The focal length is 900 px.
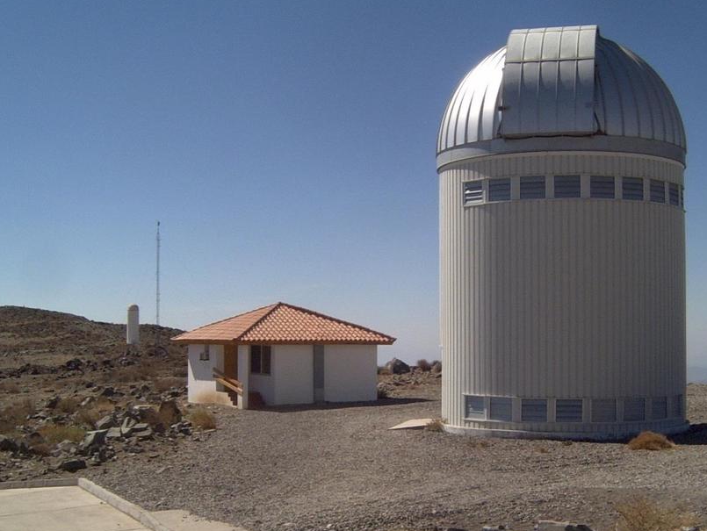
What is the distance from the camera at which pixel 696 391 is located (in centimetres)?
2964

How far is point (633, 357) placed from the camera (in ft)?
57.8

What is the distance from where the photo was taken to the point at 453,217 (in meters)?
18.8

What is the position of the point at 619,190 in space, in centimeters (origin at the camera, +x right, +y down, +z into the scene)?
(527, -148, 1764)

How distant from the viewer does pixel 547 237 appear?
688 inches

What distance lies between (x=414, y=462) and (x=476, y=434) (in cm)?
338

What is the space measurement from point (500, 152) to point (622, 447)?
240 inches

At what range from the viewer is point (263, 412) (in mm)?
25401

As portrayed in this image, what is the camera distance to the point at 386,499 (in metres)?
11.3

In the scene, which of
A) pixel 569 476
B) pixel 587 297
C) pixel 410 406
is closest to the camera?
pixel 569 476

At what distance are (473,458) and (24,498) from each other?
23.3 ft

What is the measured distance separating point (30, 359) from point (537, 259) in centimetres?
3560

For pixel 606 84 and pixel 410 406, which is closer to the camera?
pixel 606 84

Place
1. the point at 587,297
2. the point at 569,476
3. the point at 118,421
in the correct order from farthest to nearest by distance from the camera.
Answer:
1. the point at 118,421
2. the point at 587,297
3. the point at 569,476

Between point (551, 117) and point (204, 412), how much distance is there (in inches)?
446

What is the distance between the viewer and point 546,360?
684 inches

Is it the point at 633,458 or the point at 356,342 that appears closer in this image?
the point at 633,458

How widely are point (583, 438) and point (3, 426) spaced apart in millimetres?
13062

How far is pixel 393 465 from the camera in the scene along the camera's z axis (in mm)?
14531

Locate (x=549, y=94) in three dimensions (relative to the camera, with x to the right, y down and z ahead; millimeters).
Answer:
(3826, -3344, 17465)

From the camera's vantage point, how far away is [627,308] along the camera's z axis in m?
17.6

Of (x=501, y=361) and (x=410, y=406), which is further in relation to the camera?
(x=410, y=406)

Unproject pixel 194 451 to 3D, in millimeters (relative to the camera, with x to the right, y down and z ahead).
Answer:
(-3054, 3582, 17324)
